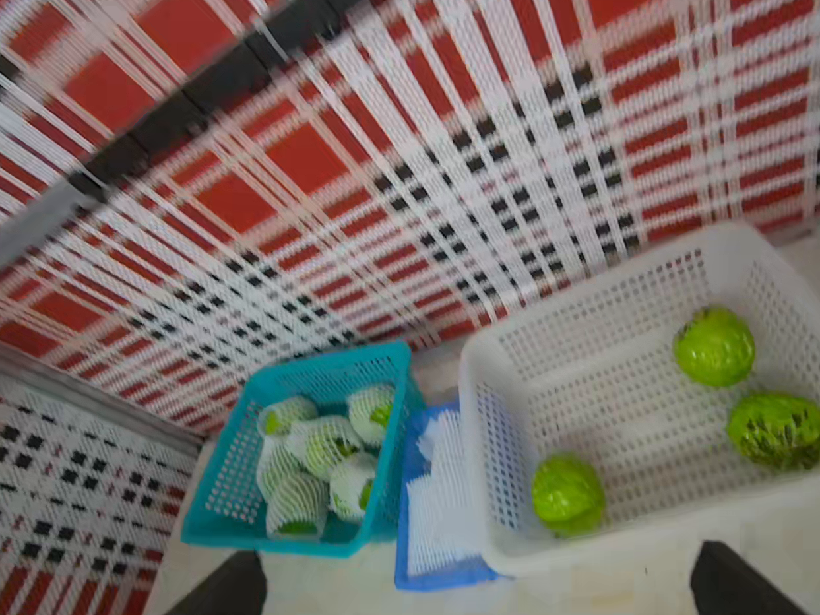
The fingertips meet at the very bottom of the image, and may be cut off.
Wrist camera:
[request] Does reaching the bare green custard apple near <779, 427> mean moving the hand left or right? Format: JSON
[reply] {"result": "right"}
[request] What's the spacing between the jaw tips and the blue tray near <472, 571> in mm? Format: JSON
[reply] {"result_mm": 397}
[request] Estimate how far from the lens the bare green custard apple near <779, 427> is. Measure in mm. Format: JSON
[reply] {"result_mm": 371}
